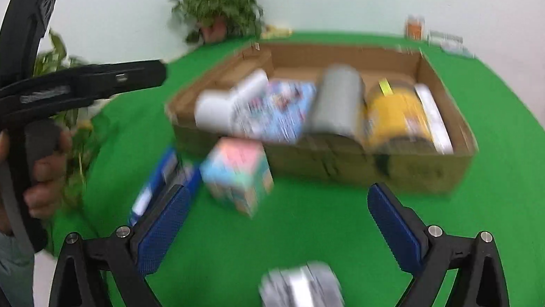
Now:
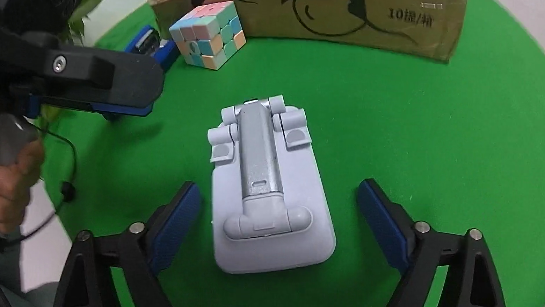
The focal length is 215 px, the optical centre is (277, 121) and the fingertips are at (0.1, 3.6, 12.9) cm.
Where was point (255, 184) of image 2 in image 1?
out of view
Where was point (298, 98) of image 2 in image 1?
[326, 250]
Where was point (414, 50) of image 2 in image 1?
[423, 192]
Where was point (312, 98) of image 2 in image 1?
[338, 249]
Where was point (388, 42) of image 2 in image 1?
[403, 187]
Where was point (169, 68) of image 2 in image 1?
[196, 199]
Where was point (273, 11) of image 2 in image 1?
[303, 164]
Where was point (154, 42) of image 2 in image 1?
[177, 166]
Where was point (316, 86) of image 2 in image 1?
[341, 239]
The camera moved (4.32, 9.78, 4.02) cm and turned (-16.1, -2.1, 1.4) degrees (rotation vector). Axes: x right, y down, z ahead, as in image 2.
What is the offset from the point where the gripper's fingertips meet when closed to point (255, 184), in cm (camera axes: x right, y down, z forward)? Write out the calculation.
Same point in image 1: out of view, so can't triangulate
Depth ≈ 10.7 cm
Right of the camera = (x - centre x) × depth / focal length = (255 - 277) × 10.7 / 215 = -1.1 cm
Down from the camera = (y - centre y) × depth / focal length = (184 - 121) × 10.7 / 215 = 3.1 cm
Offset = (right, down, depth) - fingertips = (-1.1, 3.1, 10.7) - (0.1, 3.6, 12.9) = (-1.2, -0.5, -2.2) cm
Between the fingers? yes
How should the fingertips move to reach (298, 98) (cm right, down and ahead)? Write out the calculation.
Same point in image 1: (326, 250)
Lens distortion: too large to triangulate
Depth ≈ 17.5 cm
Right of the camera = (x - centre x) × depth / focal length = (298 - 277) × 17.5 / 215 = 1.7 cm
Down from the camera = (y - centre y) × depth / focal length = (98 - 121) × 17.5 / 215 = -1.9 cm
Offset = (right, down, depth) - fingertips = (1.7, -1.9, 17.5) - (0.1, 3.6, 12.9) = (1.6, -5.5, 4.6) cm
Between the fingers? no
